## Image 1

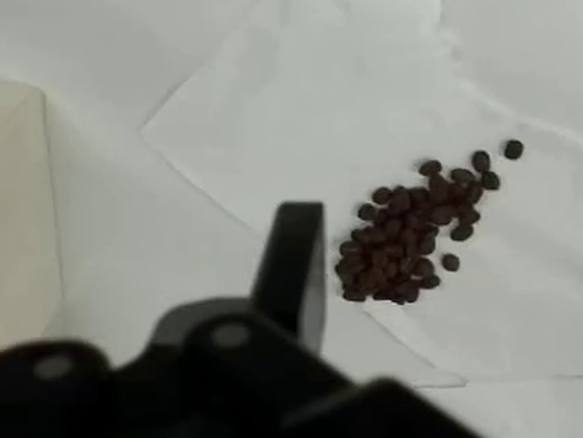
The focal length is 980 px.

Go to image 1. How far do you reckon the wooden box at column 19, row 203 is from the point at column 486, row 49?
22.8 centimeters
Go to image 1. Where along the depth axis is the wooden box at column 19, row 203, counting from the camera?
47.4 centimeters
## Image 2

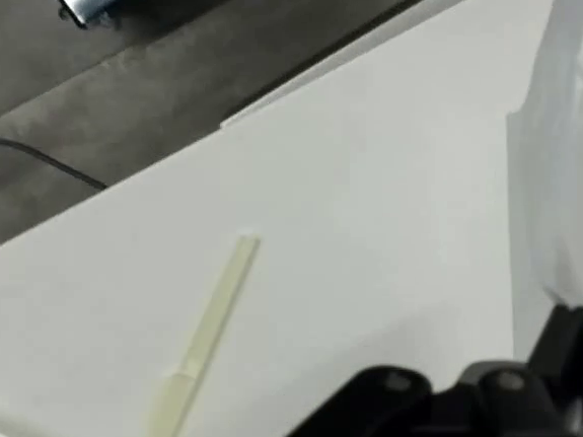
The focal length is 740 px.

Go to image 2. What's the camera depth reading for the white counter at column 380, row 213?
38.6 centimeters
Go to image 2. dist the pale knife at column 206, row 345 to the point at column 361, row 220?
10.6 centimeters
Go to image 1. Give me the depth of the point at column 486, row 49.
40.0 centimeters
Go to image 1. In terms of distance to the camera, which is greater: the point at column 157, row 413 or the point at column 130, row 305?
the point at column 130, row 305
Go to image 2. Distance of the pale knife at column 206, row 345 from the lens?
40.6 centimeters
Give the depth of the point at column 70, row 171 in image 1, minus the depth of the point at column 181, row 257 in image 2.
9.4 centimeters
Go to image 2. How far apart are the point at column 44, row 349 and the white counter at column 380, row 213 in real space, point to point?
19.0 centimeters
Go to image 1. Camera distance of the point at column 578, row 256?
45.0 centimeters
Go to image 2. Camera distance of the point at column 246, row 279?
39.9 centimeters
